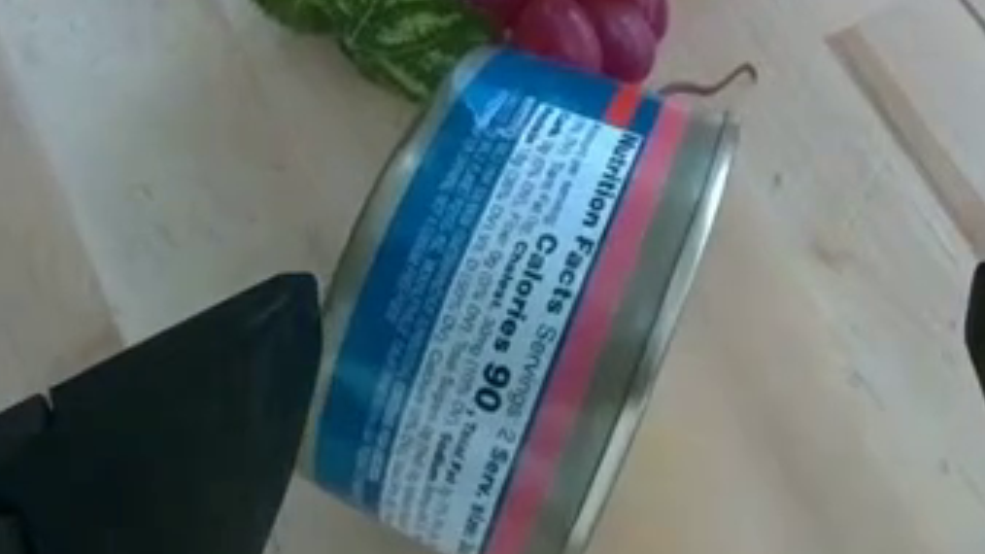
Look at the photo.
hand-frame displacement to the tin can (cm; positive means right and up and forward) = [-1.8, -1.1, 0.9]
